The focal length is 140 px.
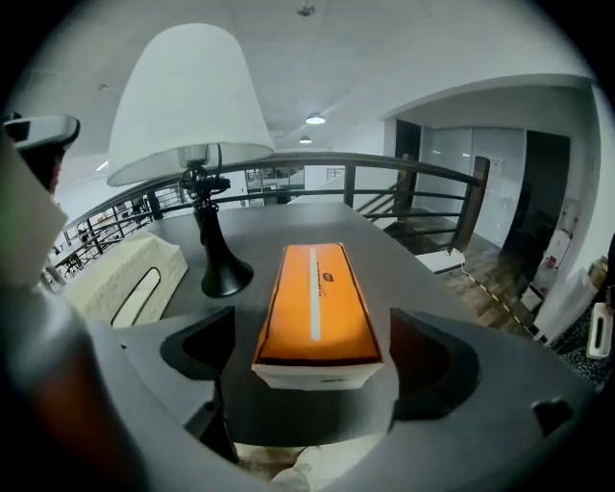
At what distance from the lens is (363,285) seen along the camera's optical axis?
0.752 feet

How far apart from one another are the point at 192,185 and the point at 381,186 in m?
2.929

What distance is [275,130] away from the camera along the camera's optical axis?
17.246ft

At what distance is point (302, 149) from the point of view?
243.90 inches

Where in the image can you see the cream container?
(124,280)

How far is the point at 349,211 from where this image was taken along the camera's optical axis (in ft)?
2.077

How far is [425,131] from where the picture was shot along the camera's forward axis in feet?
9.144

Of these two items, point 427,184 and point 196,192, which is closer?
point 196,192

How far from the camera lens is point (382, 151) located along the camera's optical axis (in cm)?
301.7

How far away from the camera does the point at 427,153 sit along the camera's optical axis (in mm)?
3084

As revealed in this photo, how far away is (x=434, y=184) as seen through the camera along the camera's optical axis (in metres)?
3.136

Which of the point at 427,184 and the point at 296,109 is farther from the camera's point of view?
the point at 296,109

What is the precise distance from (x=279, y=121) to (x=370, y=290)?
6.779 meters

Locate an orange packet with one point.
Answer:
[314,300]

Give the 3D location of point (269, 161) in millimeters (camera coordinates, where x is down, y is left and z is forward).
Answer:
(-464, 224, 775)

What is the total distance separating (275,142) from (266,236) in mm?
7033

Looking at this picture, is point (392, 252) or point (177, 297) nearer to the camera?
point (177, 297)

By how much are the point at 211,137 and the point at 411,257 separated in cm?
40.0

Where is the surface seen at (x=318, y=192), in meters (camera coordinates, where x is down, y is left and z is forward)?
(-0.322, -0.071, 0.933)
